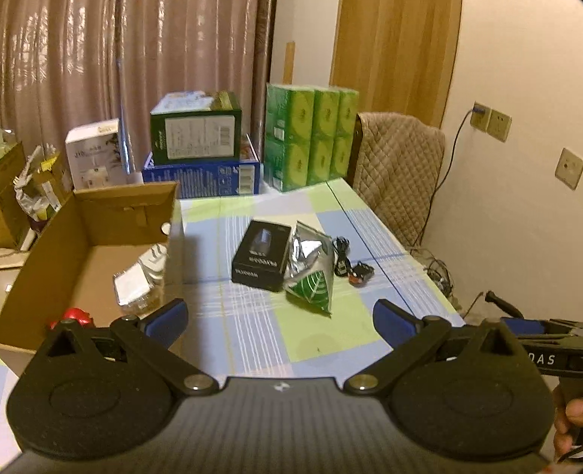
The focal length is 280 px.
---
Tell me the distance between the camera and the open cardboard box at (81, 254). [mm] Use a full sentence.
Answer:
As far as I can tell, the open cardboard box at (81, 254) is 418 mm from the camera.
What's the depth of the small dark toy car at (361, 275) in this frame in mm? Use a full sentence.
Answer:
The distance between the camera and the small dark toy car at (361, 275) comes out to 472 mm.
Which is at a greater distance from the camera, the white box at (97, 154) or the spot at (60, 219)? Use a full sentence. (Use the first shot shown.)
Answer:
As for the white box at (97, 154) and the spot at (60, 219), the farther away is the white box at (97, 154).
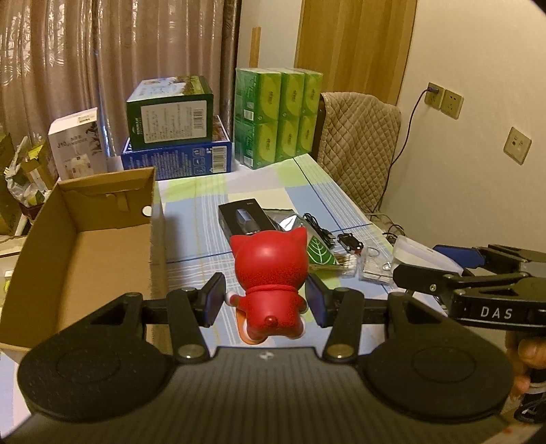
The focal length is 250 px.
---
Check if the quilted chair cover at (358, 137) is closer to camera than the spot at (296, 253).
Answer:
nope
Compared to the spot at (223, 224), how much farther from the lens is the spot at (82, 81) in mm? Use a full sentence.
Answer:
The camera's distance to the spot at (82, 81) is greater than its distance to the spot at (223, 224) by 584 mm.
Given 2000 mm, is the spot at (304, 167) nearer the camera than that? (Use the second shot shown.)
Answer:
yep
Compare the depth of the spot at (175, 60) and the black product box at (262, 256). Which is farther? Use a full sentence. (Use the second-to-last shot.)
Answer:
Between the black product box at (262, 256) and the spot at (175, 60), the one that lies farther from the camera is the spot at (175, 60).
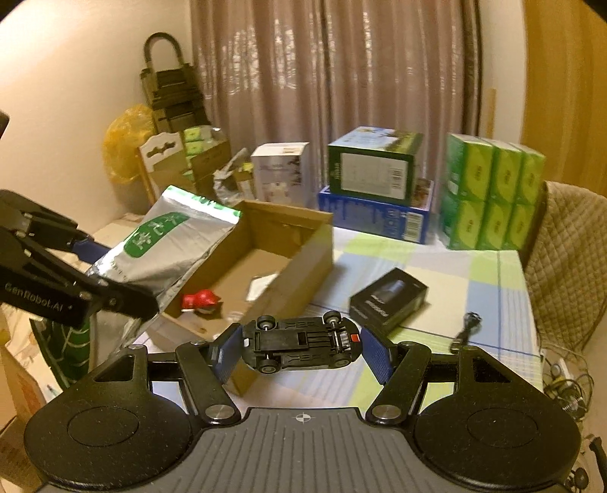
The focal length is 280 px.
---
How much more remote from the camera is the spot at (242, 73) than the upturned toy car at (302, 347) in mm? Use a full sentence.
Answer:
Along the optical axis, the spot at (242, 73) lies beyond the upturned toy car at (302, 347) by 1419 mm.
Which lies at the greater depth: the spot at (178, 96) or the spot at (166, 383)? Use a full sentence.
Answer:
Comparing how far the spot at (178, 96) and the spot at (166, 383) are from the camera, the farther is the spot at (178, 96).
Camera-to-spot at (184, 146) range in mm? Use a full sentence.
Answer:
Seen from the camera, the spot at (184, 146) lies at a depth of 1547 mm.
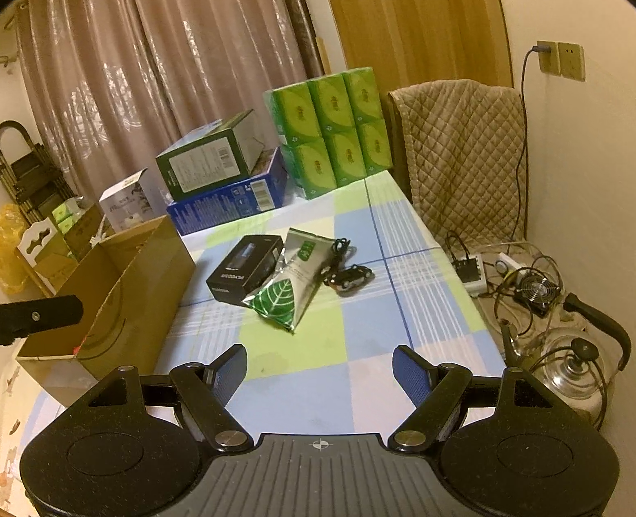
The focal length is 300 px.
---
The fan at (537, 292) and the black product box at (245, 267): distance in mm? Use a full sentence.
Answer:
From the fan at (537, 292) to the black product box at (245, 267) it is 717 mm.
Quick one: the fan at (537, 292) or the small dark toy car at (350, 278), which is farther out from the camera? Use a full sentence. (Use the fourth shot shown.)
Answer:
From the camera's viewpoint, the farther of the small dark toy car at (350, 278) and the fan at (537, 292) is the fan.
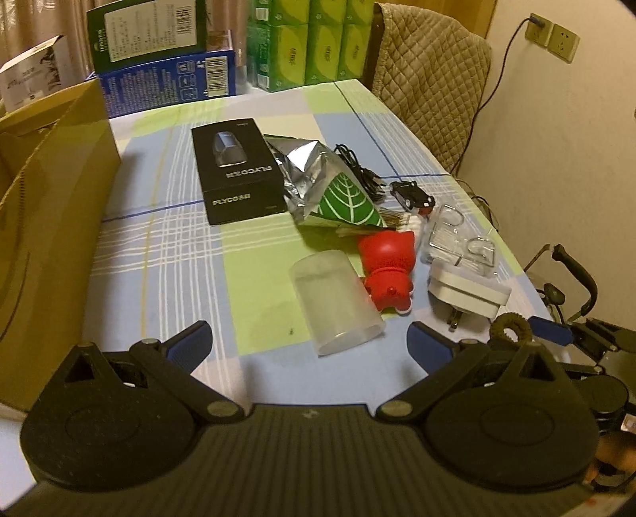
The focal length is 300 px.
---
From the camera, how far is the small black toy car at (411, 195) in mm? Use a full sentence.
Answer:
The depth of the small black toy car at (411, 195) is 305 mm.
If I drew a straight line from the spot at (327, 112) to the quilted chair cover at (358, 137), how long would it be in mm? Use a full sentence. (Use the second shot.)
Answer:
Measured point to point, the spot at (327, 112) and the quilted chair cover at (358, 137) are 188 mm apart.
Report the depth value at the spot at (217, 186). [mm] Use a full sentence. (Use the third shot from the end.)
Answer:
The distance from the camera to the spot at (217, 186) is 1305 mm.
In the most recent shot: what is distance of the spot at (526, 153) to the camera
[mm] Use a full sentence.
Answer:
From where the picture was taken, the spot at (526, 153) is about 638 mm away.
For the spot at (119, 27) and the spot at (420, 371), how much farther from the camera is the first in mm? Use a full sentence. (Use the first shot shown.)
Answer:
The front-to-back separation from the spot at (420, 371) back to the spot at (119, 27) is 890 mm.
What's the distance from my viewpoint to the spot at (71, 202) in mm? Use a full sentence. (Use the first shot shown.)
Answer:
The scene depth at the spot at (71, 202) is 382 mm.
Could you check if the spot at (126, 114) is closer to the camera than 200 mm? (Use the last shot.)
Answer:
nope
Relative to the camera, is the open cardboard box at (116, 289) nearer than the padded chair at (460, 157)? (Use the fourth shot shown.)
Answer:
yep
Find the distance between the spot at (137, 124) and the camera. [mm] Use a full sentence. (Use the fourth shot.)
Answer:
The spot at (137, 124) appears at a camera distance of 1431 mm.
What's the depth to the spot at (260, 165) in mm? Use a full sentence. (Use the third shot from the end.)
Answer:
The scene depth at the spot at (260, 165) is 718 mm.
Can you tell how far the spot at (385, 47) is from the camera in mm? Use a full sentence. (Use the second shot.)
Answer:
The scene depth at the spot at (385, 47) is 727 mm.
